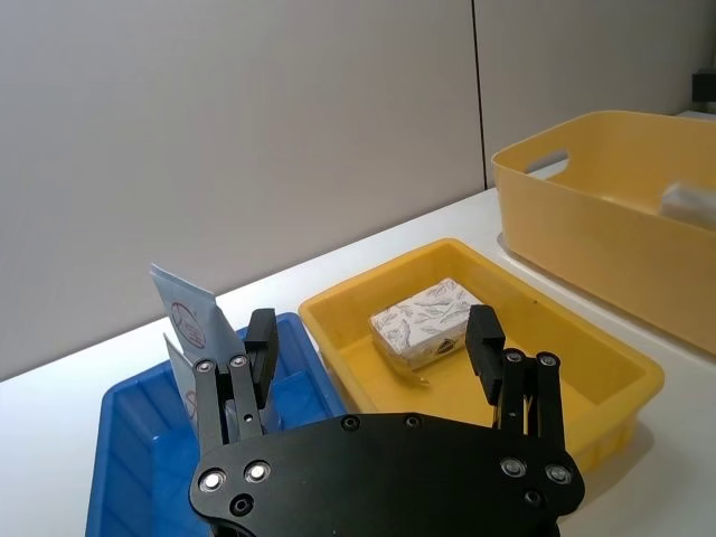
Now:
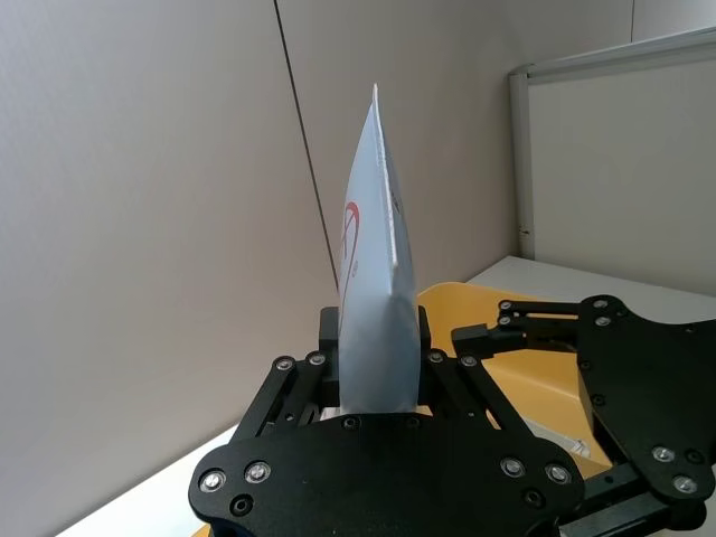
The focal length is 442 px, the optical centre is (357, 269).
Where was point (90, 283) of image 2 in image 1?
[259, 73]
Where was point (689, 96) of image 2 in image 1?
out of view
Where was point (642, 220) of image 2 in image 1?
out of view
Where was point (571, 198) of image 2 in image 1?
out of view
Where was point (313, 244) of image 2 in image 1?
[461, 62]
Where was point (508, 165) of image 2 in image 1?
out of view
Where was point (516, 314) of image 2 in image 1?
moved
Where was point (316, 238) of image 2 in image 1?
[464, 56]
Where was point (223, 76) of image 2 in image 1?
out of view
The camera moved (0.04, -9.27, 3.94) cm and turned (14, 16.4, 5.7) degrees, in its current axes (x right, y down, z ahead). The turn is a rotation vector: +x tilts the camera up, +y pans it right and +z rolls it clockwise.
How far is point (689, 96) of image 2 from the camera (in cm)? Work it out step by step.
Same point in image 1: out of view, so can't triangulate
Estimated depth ~ 61.3 cm
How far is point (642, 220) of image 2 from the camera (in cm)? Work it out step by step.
Same point in image 1: out of view, so can't triangulate
Estimated depth ~ 73.1 cm
